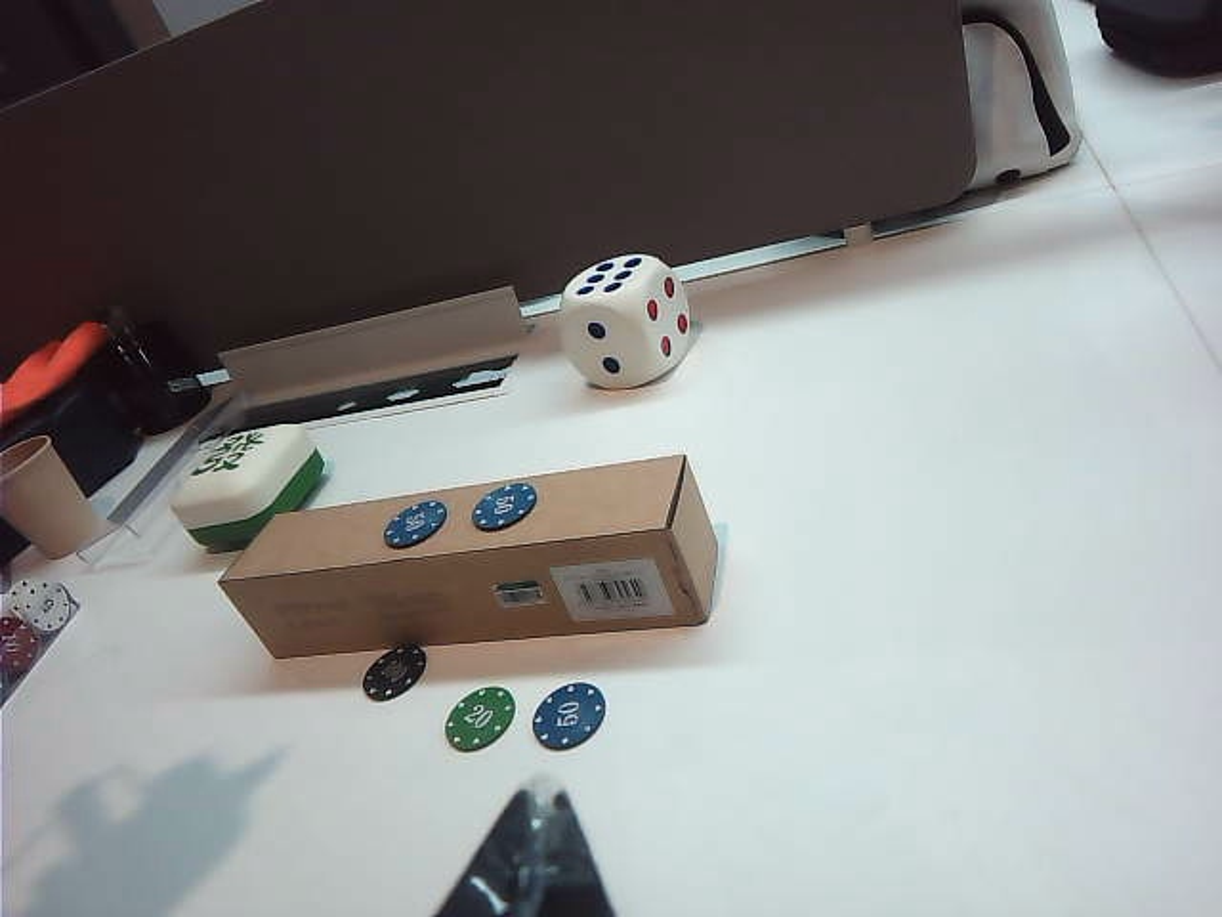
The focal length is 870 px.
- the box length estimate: 30.1 centimeters.
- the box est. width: 9.2 centimeters.
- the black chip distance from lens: 51.1 centimeters.
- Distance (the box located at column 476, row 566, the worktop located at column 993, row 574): 26.6 centimeters.
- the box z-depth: 47.5 centimeters.
